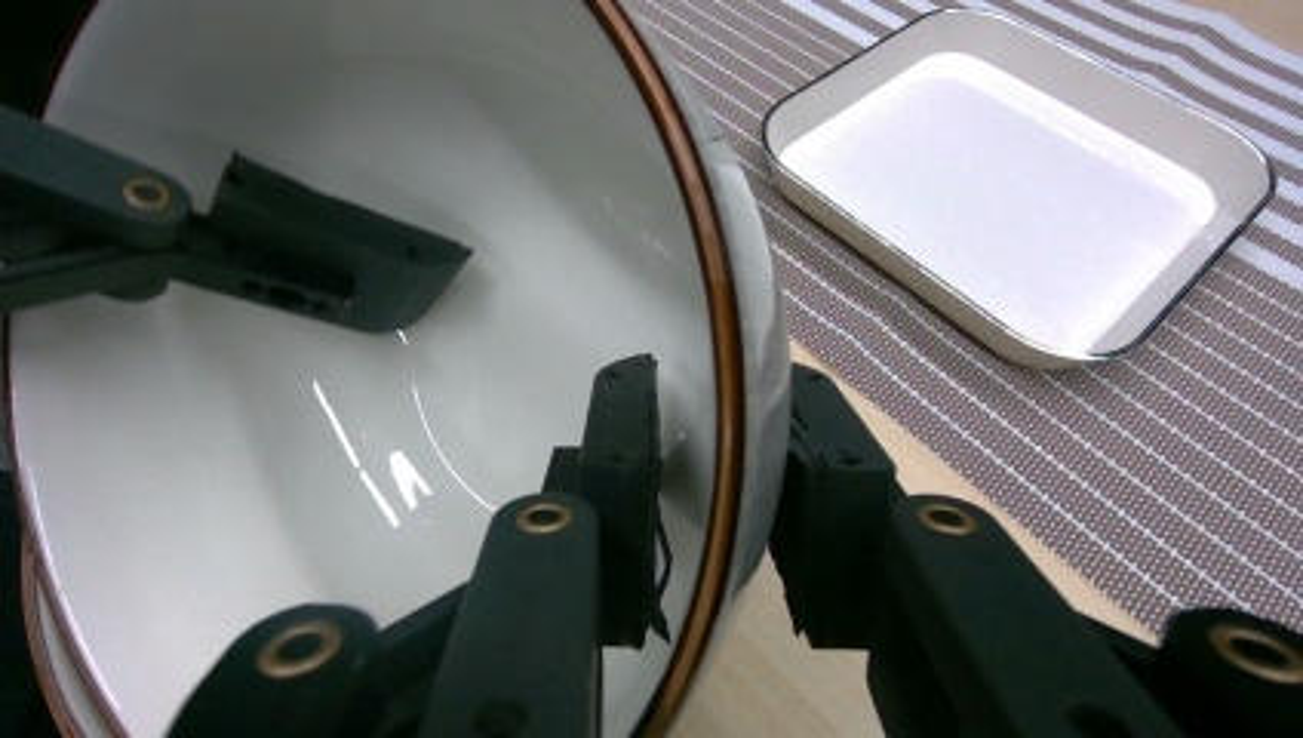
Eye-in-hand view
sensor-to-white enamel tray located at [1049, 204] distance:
26.0 centimetres
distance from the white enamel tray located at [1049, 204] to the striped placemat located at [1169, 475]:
11.3 centimetres
